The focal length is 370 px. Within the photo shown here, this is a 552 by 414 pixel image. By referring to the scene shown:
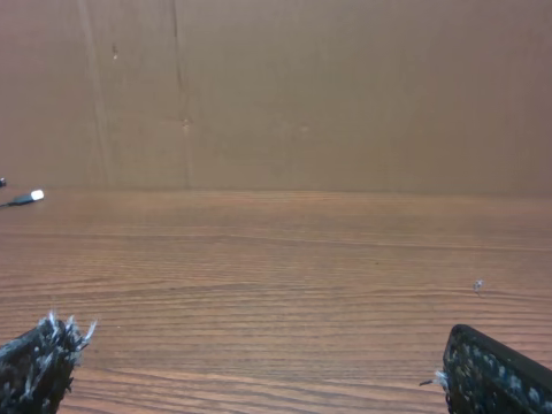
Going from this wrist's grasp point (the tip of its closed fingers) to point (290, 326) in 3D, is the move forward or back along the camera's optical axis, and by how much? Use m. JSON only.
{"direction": "forward", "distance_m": 0.257}

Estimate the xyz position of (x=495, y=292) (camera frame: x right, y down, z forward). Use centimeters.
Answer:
(23.0, 9.0, 39.7)

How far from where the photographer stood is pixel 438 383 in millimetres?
296

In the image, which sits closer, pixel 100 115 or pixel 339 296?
pixel 339 296

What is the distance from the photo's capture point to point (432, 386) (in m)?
0.293

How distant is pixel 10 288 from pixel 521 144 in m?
0.729

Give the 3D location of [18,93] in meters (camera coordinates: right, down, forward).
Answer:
(-0.420, -0.185, 0.590)

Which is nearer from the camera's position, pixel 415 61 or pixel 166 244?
pixel 166 244

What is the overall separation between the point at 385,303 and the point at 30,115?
62.0cm

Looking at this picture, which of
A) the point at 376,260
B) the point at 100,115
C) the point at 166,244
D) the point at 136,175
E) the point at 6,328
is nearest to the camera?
the point at 6,328

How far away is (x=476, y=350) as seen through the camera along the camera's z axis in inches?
3.25

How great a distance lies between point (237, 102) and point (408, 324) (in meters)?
0.403

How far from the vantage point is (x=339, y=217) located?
548 millimetres

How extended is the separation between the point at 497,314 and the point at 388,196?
0.927 feet

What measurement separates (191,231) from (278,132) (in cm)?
21.5

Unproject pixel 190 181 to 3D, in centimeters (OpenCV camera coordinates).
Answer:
(-14.9, -4.5, 64.5)

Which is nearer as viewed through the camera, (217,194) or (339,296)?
(339,296)

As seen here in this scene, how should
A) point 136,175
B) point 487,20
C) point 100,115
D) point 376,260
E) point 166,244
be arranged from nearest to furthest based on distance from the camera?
point 376,260, point 166,244, point 487,20, point 100,115, point 136,175

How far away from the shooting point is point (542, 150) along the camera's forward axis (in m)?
0.595

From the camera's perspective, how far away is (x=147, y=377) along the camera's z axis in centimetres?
29.9

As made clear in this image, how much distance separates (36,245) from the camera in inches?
18.84

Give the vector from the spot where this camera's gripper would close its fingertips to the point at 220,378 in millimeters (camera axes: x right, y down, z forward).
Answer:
(-42, 104, 204)

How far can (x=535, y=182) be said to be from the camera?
617 millimetres

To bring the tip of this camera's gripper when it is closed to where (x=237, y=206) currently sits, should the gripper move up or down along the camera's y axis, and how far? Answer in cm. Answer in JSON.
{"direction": "up", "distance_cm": 3.5}

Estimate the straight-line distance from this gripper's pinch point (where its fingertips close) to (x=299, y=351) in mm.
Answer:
249

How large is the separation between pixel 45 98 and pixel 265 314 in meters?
0.514

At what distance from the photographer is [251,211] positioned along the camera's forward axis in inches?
22.37
